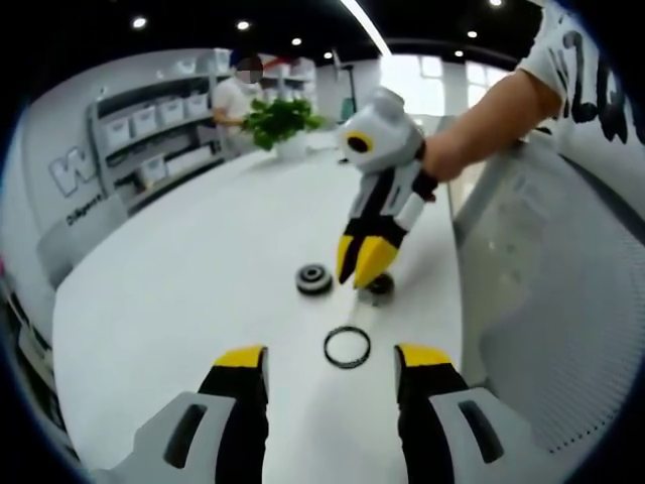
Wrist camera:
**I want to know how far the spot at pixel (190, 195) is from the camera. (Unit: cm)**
71

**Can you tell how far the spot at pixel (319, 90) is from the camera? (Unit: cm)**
412

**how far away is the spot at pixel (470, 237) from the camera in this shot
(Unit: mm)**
309

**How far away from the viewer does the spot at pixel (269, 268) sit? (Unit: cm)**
29

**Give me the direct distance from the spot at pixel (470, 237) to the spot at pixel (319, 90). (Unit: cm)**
537

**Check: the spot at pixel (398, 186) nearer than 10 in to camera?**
Yes

